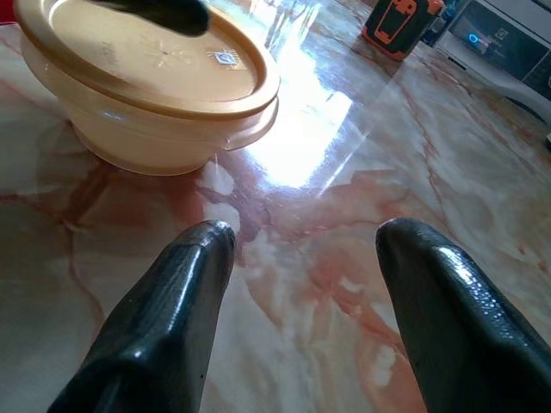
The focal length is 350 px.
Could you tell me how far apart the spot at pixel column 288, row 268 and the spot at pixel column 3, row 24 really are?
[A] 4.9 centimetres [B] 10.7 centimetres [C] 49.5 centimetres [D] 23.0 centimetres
[D]
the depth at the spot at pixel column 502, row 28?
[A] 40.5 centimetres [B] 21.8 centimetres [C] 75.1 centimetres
[C]
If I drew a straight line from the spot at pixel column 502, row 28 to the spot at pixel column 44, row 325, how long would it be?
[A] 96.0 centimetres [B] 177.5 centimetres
[A]
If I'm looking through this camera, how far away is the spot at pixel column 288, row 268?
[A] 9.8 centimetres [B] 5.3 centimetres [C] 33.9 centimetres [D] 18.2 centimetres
[D]
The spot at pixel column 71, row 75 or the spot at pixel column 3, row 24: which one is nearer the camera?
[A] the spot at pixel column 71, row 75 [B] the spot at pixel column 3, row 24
[A]
